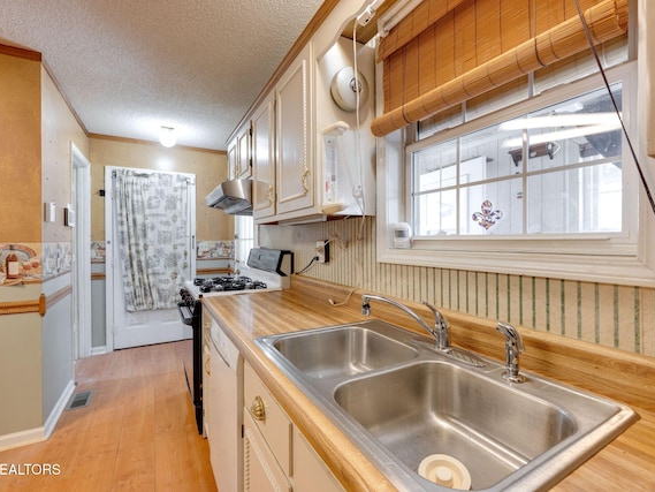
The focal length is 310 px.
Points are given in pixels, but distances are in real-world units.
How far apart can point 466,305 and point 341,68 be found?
1.10m

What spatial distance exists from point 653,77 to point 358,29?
1.28m

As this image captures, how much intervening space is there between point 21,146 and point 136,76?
2.64 feet

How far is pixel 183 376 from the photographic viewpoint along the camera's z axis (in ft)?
9.16

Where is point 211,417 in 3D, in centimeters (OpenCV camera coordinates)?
(-58, 86, 156)

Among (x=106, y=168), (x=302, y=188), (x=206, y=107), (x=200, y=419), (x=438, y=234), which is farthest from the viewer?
(x=106, y=168)

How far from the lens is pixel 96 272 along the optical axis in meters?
3.26

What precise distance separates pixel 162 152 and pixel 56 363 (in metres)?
2.36

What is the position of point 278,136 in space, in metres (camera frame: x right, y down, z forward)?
(-0.28, -0.62, 1.78)

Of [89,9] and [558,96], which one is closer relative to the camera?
[558,96]

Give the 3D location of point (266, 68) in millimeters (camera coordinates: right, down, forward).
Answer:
(-404, -1168, 2069)

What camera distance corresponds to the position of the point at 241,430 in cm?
108

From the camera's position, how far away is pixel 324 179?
4.40 ft

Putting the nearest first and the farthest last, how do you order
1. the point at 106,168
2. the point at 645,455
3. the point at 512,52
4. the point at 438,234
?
1. the point at 645,455
2. the point at 512,52
3. the point at 438,234
4. the point at 106,168

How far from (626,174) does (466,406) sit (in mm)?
687

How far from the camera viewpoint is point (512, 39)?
0.88 metres

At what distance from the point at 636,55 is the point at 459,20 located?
516mm

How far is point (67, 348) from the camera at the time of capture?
7.83 feet

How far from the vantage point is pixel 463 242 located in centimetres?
114

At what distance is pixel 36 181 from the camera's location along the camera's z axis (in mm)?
1873

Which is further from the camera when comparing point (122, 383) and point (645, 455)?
point (122, 383)

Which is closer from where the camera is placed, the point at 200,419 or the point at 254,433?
the point at 254,433

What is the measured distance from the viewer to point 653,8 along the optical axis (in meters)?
0.33
